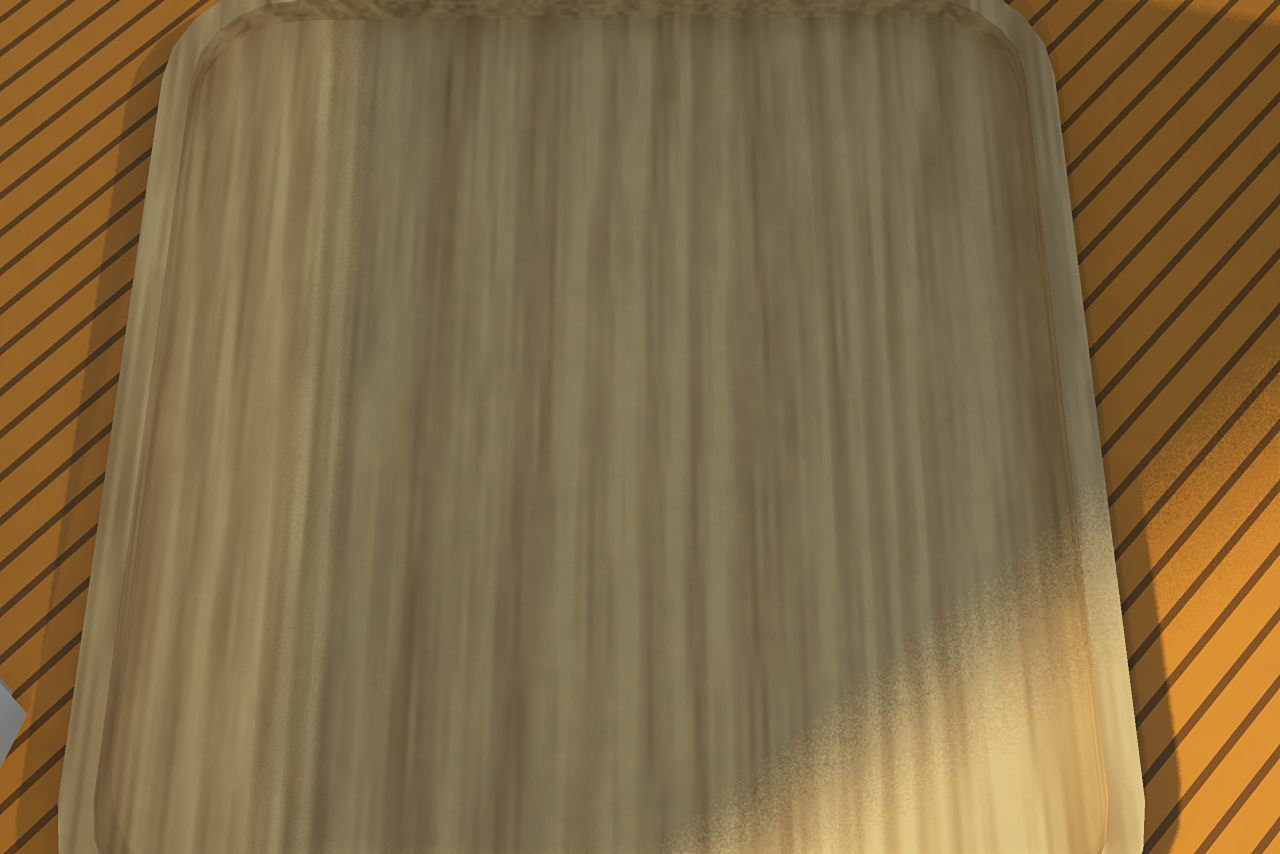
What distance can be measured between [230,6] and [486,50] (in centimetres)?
6.7

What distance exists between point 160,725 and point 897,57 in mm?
249

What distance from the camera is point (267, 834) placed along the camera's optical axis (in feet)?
1.326

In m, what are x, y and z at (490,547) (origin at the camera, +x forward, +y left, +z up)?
(0.434, 0.034, -0.027)

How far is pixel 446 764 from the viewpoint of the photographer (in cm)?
41.1

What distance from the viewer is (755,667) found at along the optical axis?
0.421 meters

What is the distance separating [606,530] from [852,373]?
71mm

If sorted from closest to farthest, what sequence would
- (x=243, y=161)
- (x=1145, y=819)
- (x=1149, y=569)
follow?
(x=1145, y=819) < (x=1149, y=569) < (x=243, y=161)

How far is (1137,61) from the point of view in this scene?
501 mm

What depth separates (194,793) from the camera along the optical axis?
408 mm

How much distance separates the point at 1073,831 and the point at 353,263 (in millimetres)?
215

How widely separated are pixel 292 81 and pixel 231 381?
0.089 meters

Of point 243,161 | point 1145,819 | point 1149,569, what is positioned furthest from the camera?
point 243,161

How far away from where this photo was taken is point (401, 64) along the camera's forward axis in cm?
49.8

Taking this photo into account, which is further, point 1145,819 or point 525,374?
point 525,374

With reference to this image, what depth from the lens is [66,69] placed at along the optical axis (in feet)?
1.646

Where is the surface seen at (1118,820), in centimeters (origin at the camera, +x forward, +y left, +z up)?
(39.6, -9.9, -8.1)

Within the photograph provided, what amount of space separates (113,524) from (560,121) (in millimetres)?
152

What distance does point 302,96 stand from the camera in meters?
0.493

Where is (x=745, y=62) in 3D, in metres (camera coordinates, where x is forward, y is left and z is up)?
(0.497, -0.027, 0.095)

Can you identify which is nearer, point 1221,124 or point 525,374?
point 525,374

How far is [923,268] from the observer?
468 millimetres

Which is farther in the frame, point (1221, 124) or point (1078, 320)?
point (1221, 124)
